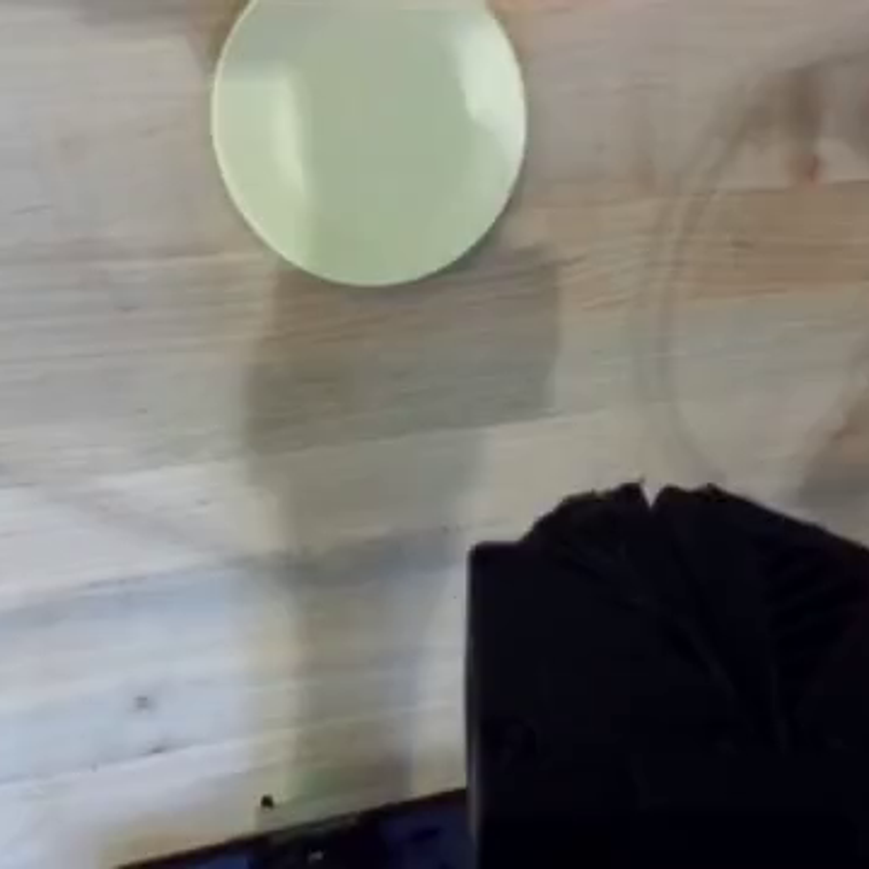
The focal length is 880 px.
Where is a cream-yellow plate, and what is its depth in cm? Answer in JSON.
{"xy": [368, 85], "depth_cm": 31.9}
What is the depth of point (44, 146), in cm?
30.4
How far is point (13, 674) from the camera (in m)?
0.371
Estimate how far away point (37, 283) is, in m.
0.319
